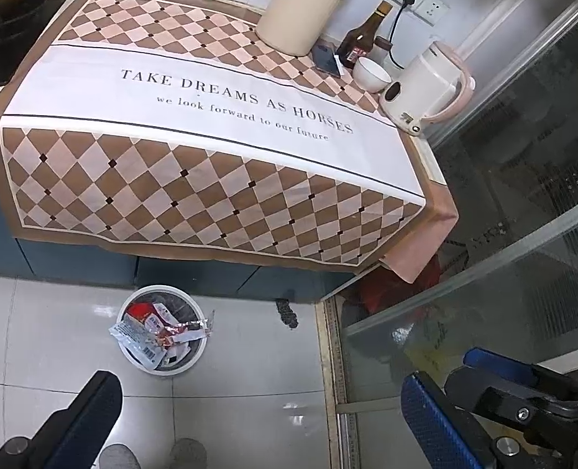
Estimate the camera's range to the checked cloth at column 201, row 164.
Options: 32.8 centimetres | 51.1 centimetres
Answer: 51.1 centimetres
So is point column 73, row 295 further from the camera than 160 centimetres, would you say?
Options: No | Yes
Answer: No
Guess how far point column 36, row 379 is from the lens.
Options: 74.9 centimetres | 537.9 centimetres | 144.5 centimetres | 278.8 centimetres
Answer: 74.9 centimetres
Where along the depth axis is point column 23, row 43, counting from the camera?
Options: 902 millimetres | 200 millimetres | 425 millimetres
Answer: 425 millimetres
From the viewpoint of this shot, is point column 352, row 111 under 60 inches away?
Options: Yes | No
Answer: Yes
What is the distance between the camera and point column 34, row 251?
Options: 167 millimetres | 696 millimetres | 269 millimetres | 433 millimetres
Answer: 696 millimetres
